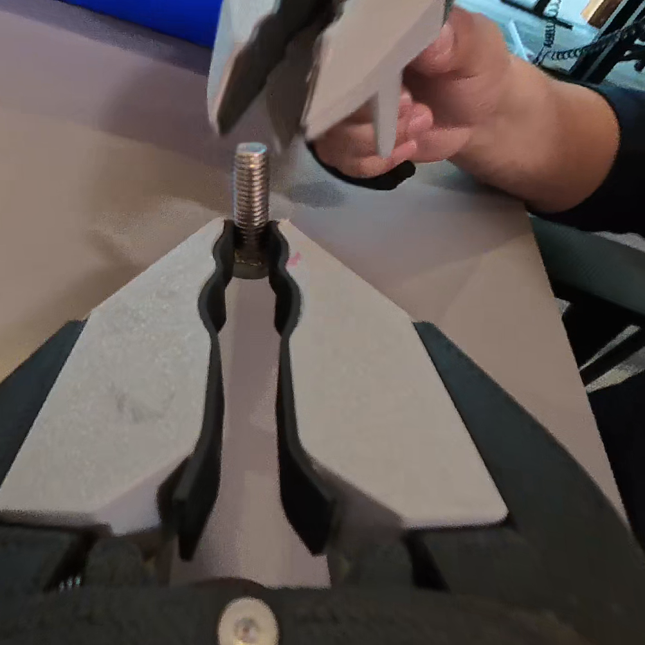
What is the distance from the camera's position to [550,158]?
13.48 inches

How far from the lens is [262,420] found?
0.662ft

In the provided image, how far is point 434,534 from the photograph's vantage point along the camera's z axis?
6.8 cm

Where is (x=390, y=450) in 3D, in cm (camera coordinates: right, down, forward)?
(0.9, 1.7, 7.6)

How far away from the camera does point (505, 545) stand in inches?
2.66

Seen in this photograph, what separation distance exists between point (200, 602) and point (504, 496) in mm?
40

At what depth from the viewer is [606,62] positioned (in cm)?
276.2

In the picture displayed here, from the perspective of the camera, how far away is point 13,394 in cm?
7.6

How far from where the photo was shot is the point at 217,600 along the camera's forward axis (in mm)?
54

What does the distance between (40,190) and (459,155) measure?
0.23 metres

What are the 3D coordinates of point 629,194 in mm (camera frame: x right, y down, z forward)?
(207, -91, 382)

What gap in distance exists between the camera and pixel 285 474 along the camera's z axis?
0.265 feet

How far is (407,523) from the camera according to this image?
0.223ft

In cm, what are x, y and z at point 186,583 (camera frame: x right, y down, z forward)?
(-4.3, 7.8, 16.1)
